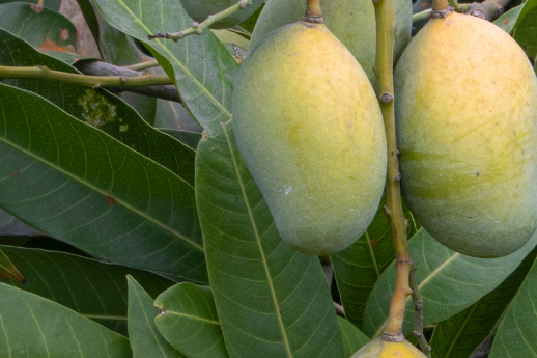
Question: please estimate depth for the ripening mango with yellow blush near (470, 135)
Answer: 68 centimeters.

